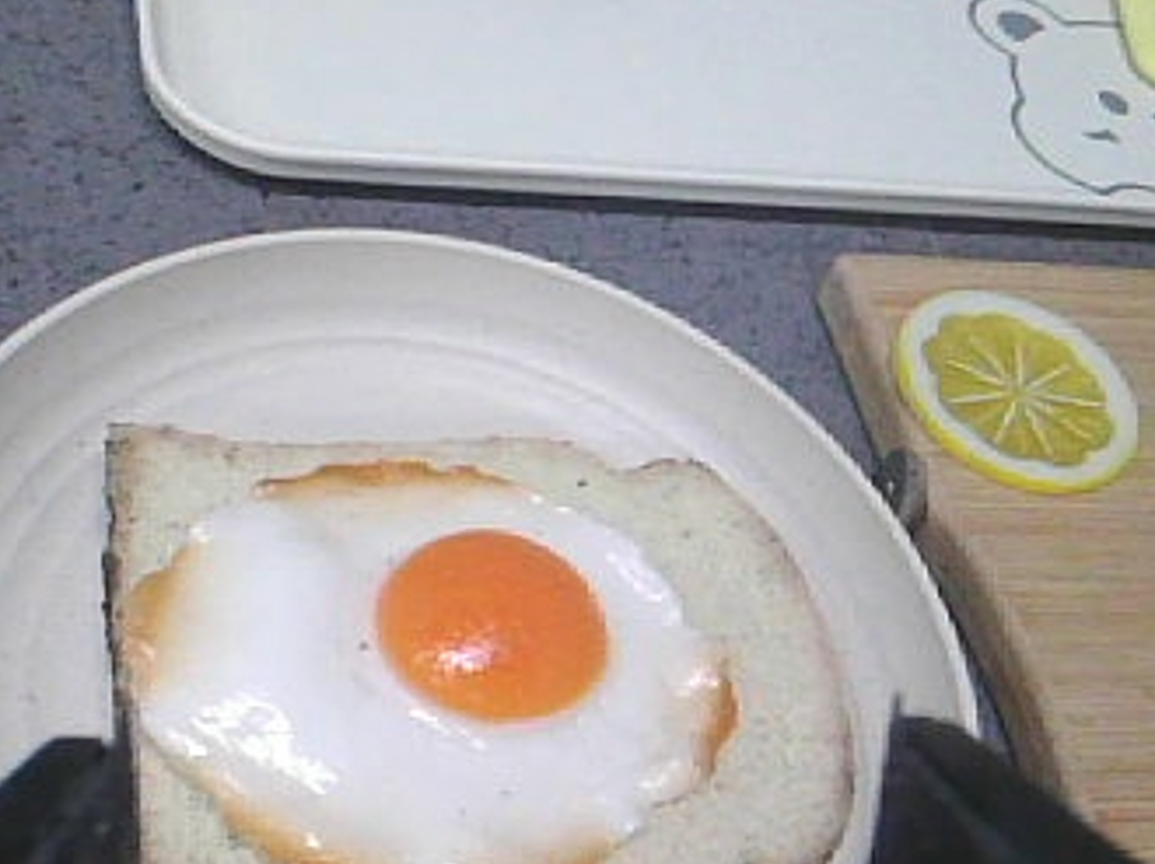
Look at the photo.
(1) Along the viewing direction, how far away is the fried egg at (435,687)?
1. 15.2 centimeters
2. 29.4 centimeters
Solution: 2
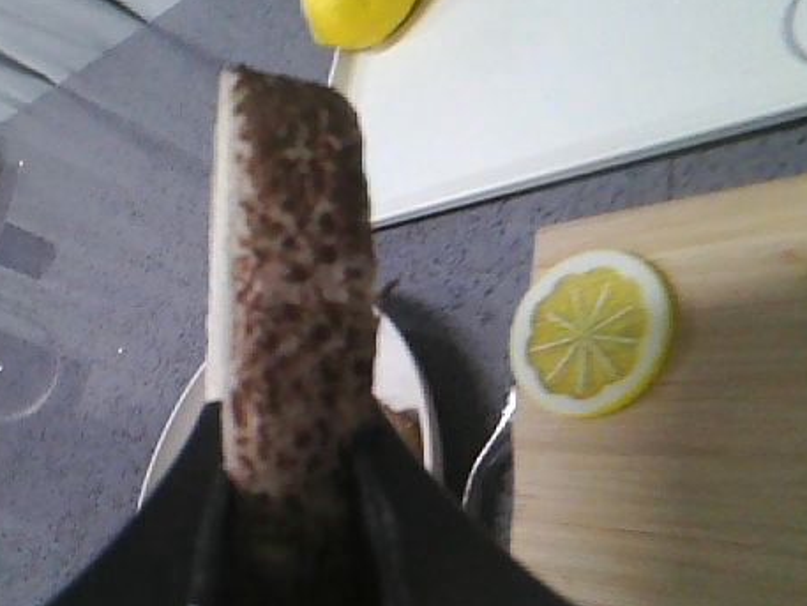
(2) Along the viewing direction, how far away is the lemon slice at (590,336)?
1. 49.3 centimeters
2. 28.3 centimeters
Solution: 2
